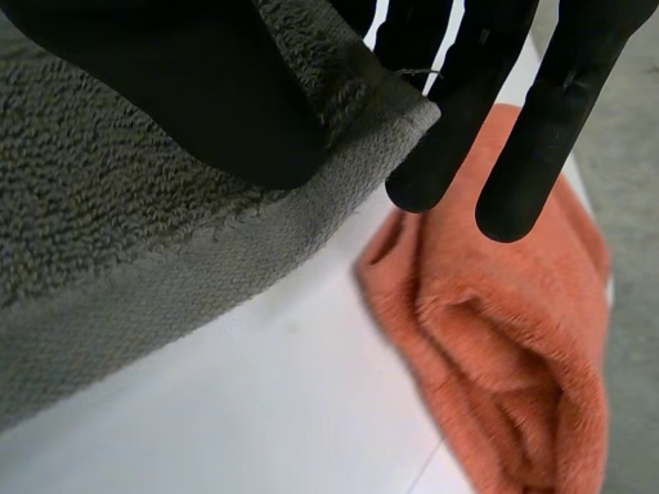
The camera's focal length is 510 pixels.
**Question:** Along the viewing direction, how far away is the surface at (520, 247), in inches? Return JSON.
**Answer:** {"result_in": 10.0}

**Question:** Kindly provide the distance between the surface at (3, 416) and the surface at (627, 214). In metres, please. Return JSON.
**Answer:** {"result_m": 0.636}

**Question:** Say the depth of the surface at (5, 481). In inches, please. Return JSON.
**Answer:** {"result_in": 5.3}

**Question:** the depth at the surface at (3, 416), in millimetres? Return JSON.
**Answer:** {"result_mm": 132}

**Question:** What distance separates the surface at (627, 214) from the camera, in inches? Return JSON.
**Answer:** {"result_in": 23.0}

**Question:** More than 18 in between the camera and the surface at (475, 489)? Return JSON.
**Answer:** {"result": false}

